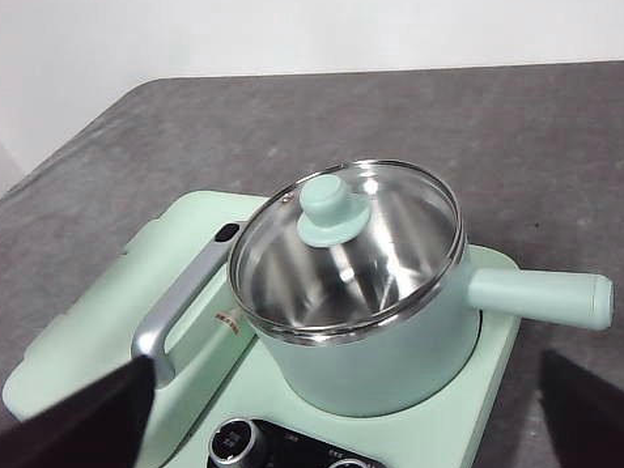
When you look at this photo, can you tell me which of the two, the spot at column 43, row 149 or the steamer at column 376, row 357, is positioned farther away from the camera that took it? The spot at column 43, row 149
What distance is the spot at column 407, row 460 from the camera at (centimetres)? ~35.4 centimetres
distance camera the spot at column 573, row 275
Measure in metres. ~0.332 metres
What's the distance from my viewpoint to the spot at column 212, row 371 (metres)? ~0.435 metres
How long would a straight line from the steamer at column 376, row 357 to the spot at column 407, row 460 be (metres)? ~0.068 metres
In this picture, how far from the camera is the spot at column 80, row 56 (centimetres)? ~116.4 centimetres
